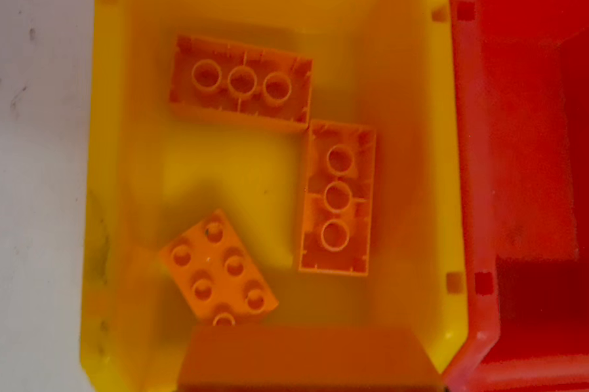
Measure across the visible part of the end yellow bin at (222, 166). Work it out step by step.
Real span ≈ 12.1 cm
Opposite edges: (89, 161), (458, 176)
Span in the image = √((458 - 89)² + (176 - 161)²) = 369 px
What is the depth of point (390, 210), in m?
0.189
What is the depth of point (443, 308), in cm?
14.8
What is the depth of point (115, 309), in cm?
13.1
